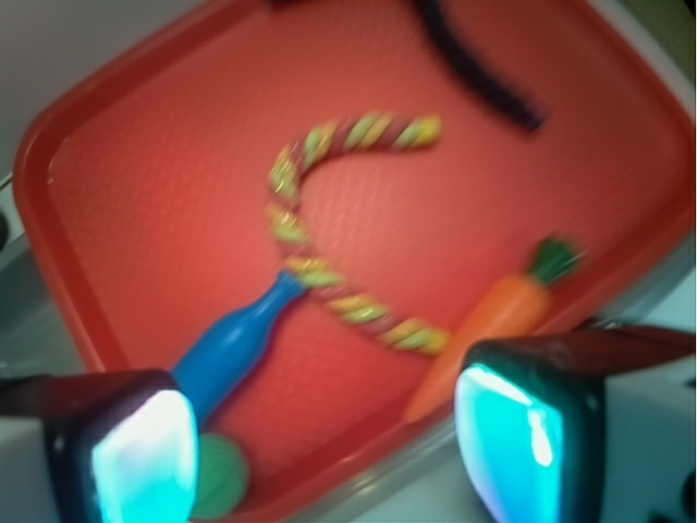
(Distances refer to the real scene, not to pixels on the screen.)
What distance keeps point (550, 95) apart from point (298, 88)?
0.162 m

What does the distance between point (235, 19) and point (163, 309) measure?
0.681ft

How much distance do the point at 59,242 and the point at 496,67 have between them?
0.307 m

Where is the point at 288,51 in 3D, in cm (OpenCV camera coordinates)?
(-2.9, -14.6, 23.9)

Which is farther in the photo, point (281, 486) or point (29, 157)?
point (29, 157)

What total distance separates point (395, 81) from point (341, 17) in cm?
6.4

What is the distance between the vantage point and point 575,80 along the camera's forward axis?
0.219m

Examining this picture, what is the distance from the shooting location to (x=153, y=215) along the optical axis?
0.228 metres

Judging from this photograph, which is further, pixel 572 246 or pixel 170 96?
pixel 170 96

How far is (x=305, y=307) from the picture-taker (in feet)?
0.679

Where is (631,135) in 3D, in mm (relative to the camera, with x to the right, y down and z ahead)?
(191, -83, 211)

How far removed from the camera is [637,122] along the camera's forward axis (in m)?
0.212

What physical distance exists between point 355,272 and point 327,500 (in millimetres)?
121

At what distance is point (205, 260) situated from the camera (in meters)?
0.220

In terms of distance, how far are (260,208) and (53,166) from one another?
15.9 centimetres

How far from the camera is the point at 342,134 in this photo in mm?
209

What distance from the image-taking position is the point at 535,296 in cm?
17.3

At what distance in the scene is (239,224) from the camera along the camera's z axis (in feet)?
0.727

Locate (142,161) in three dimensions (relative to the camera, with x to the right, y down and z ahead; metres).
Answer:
(-0.127, -0.070, 0.235)

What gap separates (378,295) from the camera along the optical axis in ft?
0.671
